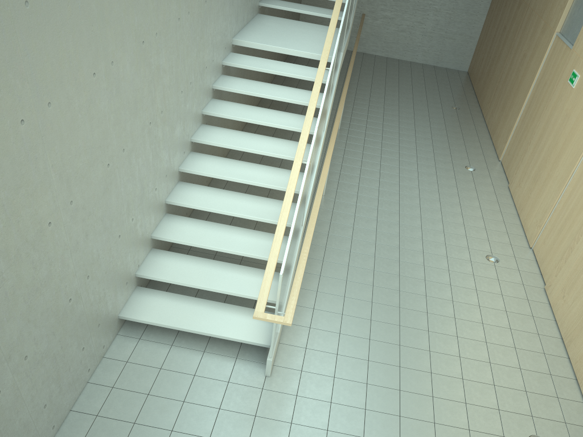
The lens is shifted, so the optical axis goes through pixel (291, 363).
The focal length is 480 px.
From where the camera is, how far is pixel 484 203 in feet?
25.2

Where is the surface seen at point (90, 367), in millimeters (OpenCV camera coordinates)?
(-1784, 36, 4288)

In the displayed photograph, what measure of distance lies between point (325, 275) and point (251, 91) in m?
2.67

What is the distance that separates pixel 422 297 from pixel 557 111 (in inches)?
146

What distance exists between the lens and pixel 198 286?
4897 mm

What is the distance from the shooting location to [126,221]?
14.6 ft

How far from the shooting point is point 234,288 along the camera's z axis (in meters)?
4.93

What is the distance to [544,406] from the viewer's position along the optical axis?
15.6 feet

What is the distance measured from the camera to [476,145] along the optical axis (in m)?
9.38

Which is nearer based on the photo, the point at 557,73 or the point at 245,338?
the point at 245,338

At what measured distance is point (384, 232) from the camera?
6.70 metres

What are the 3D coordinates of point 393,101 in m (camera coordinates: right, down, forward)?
(2.25, -5.75, 10.63)

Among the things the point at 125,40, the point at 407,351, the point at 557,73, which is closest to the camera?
the point at 125,40

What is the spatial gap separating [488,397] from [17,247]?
4.16 m

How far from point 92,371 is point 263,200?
9.04 feet

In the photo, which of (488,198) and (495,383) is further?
(488,198)

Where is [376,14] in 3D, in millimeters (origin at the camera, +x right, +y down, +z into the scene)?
(2187, -9023, 12509)

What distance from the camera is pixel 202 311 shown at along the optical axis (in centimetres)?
486

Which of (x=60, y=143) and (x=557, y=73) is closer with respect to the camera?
(x=60, y=143)

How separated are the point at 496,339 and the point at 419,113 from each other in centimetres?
705

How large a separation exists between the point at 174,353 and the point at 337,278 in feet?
7.35

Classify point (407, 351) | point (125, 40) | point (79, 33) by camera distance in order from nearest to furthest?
point (79, 33), point (125, 40), point (407, 351)

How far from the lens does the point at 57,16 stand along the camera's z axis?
2889mm
